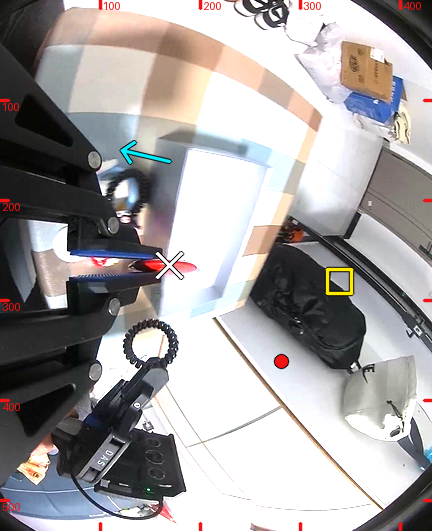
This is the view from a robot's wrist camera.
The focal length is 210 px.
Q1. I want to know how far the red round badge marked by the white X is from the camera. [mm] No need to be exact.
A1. 114

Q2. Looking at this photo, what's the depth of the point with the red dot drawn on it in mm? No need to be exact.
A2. 507

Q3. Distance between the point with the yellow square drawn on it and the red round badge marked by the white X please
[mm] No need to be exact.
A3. 1176

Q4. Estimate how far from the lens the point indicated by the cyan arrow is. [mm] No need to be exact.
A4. 151

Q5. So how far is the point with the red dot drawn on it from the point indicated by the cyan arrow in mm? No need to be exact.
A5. 569

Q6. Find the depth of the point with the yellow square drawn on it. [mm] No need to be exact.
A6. 1037

